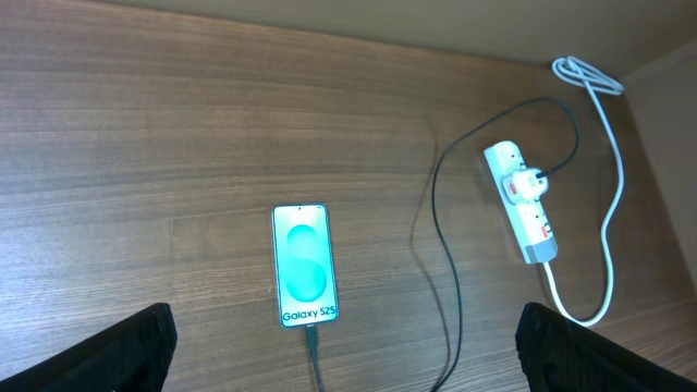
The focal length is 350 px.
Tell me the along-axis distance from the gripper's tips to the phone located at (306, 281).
0.271 meters

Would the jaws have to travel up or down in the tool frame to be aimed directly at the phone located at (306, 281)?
down

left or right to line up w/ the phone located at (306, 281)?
left

